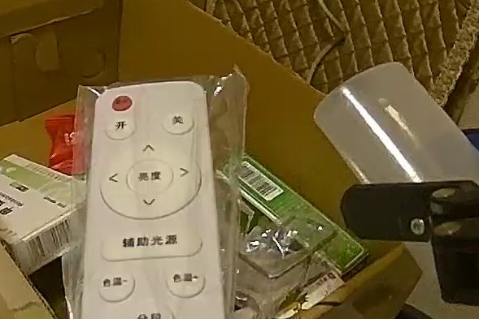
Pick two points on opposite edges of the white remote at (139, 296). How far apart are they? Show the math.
Real size ≈ 3.7 cm
Endpoints: (81, 296), (224, 296)
Size in pixels = 224 - 81 = 143 px
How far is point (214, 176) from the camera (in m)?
0.18
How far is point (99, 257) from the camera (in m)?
0.17
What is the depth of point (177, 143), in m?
0.19
